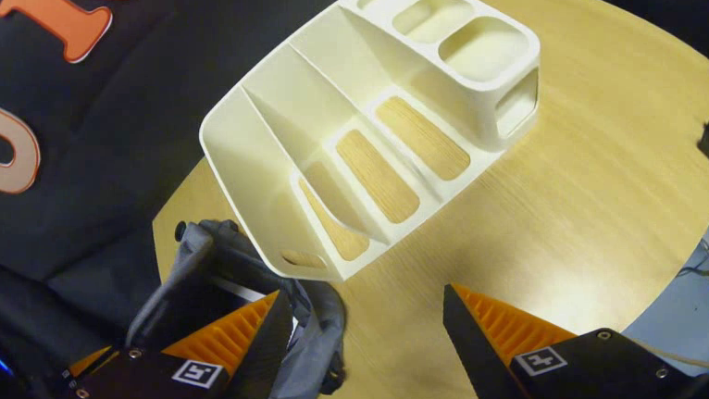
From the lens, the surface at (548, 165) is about 0.292 m away.
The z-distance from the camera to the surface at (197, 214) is 0.636 m.
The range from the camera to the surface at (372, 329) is 0.345 m.
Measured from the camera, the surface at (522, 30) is 0.197 m away.
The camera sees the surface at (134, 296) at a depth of 0.767 m.
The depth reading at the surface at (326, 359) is 0.331 m.
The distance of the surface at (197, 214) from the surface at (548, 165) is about 0.697 m.
